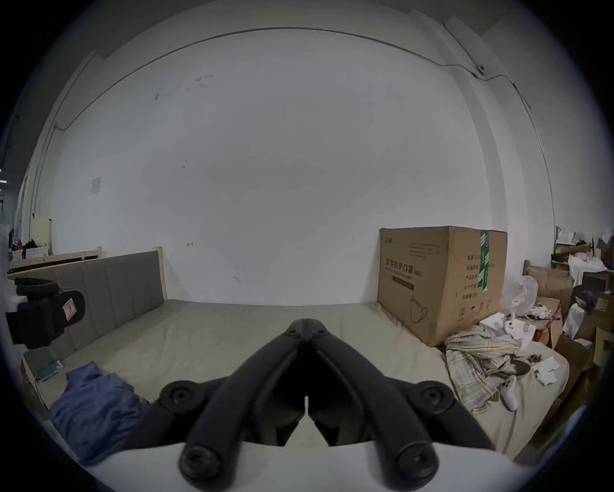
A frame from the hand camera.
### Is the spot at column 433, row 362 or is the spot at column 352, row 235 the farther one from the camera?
The spot at column 352, row 235

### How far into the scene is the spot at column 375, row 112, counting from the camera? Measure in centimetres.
103.0 centimeters

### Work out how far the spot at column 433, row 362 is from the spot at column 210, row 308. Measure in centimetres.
116.4 centimeters

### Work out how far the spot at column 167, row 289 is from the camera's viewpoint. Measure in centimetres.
105.0 centimeters

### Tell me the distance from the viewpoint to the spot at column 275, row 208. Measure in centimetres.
106.9 centimeters

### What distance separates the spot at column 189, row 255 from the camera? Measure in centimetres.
105.3 centimeters

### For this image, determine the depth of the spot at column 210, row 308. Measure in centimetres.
97.3 centimeters

